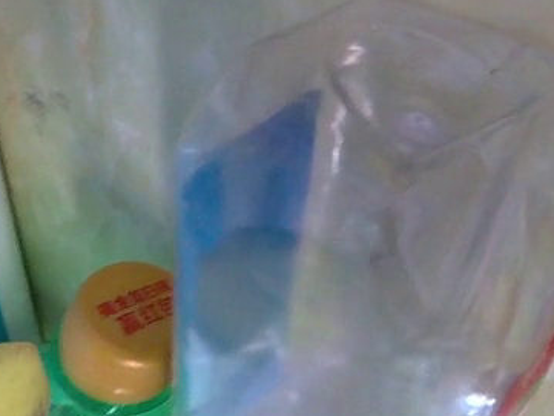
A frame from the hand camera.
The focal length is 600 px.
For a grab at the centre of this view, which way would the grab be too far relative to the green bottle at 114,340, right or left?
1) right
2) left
1
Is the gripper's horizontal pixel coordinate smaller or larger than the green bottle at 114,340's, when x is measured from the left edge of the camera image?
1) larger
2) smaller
1
